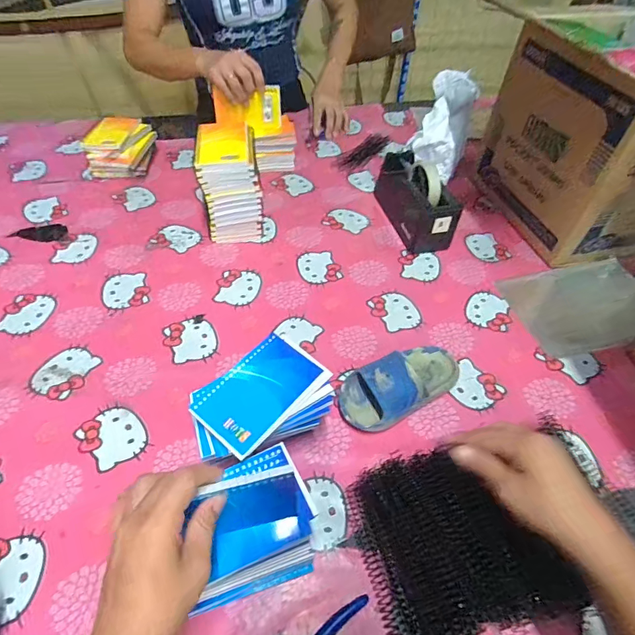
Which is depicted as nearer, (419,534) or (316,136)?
(419,534)

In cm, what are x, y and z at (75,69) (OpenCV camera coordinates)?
(-82.7, -84.8, 144.8)

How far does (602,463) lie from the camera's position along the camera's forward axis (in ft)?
1.683

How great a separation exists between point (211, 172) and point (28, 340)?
1.213 ft

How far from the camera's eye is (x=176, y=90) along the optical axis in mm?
1548

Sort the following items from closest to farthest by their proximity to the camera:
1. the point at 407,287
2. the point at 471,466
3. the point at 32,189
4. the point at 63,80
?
the point at 471,466, the point at 407,287, the point at 32,189, the point at 63,80

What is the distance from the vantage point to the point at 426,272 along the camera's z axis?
0.733 m

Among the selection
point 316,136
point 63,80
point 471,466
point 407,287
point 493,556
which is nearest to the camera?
point 471,466

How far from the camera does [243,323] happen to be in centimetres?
63.9

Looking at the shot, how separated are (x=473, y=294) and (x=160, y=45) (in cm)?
91.7

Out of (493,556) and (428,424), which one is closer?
(493,556)

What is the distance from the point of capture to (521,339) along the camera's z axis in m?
0.640

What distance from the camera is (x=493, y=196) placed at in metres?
0.861

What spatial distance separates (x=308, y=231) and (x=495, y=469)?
0.566 metres

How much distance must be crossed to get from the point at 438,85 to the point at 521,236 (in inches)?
14.50

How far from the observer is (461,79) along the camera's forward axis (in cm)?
88.8

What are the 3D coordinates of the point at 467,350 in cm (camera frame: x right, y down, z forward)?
(22.4, 4.9, 62.5)

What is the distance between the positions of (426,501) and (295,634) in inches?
7.05

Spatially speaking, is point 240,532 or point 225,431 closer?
point 240,532

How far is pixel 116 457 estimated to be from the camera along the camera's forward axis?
0.496m

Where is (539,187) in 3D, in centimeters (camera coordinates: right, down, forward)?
(38.3, -22.3, 73.3)

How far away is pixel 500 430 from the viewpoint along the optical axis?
34.8 cm

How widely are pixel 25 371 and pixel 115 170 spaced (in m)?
0.465
